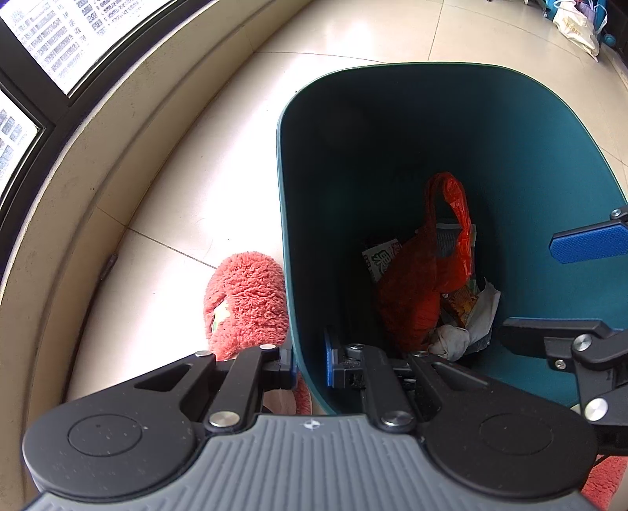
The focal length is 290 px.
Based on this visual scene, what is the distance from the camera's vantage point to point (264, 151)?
0.521m

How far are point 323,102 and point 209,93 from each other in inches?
23.06

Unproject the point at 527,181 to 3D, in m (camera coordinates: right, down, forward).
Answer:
(0.196, -0.077, 0.209)

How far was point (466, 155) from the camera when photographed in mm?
244

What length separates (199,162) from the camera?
1.766 ft

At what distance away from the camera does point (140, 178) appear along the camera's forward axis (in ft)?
1.674

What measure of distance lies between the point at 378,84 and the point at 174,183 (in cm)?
48.8

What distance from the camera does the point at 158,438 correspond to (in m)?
0.051

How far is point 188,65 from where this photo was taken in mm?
498

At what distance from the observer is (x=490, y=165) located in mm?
237

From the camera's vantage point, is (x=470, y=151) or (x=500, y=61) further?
(x=500, y=61)

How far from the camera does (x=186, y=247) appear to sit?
478mm

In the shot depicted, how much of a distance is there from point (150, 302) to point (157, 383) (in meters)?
0.445

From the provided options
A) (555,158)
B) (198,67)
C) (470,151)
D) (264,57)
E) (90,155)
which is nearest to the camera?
(555,158)

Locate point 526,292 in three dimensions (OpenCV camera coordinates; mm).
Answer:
(213, 28, 237)

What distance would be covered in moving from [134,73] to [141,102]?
2.54 inches

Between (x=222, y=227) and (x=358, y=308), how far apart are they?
270mm

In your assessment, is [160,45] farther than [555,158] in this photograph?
Yes

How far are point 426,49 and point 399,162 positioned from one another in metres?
0.606

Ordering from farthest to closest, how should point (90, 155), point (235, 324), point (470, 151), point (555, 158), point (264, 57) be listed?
point (264, 57) > point (90, 155) > point (235, 324) > point (470, 151) > point (555, 158)

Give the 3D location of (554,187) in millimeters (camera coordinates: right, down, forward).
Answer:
(203, -65, 179)

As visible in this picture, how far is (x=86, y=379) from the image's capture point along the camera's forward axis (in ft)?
1.393
